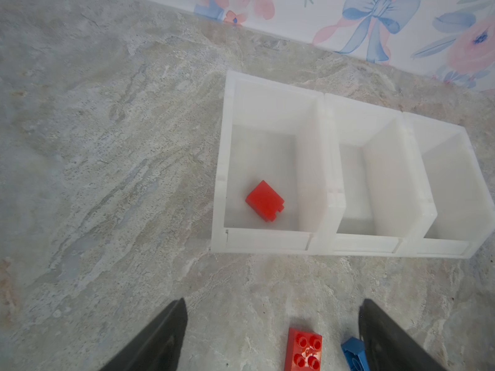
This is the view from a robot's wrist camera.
Which side edge of the frame is the containers near <325, 96> farthest from: right or left? Answer: Left.
To move the containers near <325, 96> away from the middle of the image, do I slide it left or right? Answer: Right.
